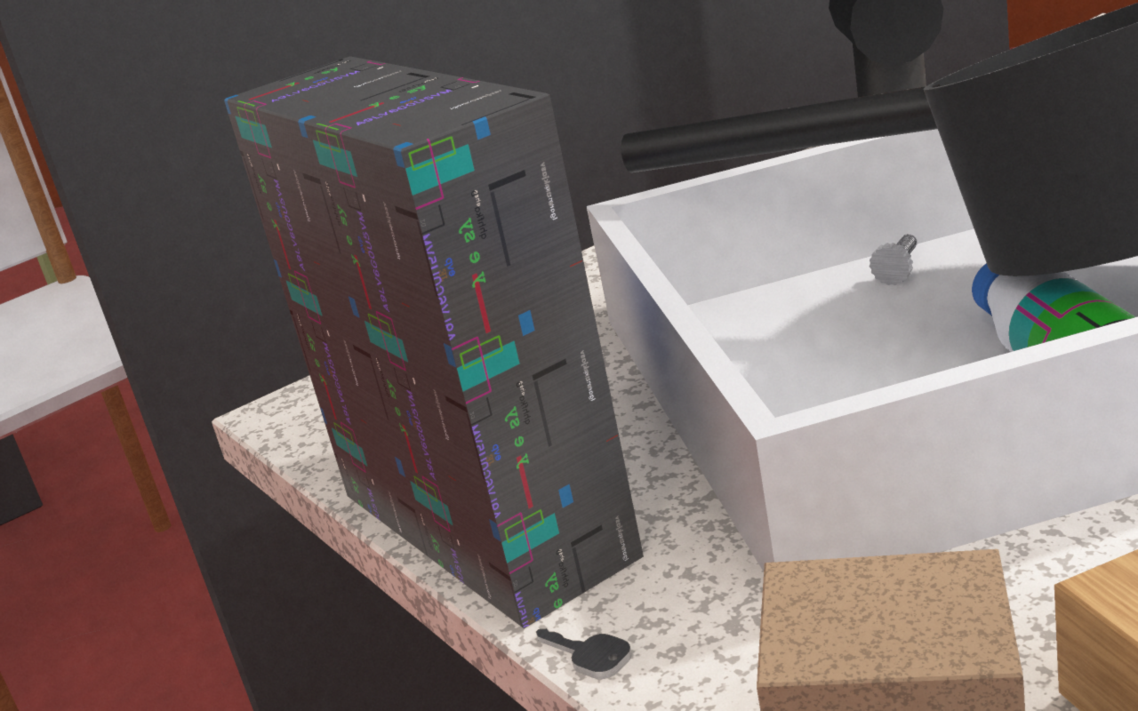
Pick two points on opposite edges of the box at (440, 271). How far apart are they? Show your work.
True size ≈ 25.0 cm
Edges: (375, 61), (547, 613)
Size in pixels = sqrt((547 - 375)^2 + (613 - 61)^2) = 578 px
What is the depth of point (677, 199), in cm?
78.1
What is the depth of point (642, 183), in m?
1.087
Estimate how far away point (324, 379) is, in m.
0.641
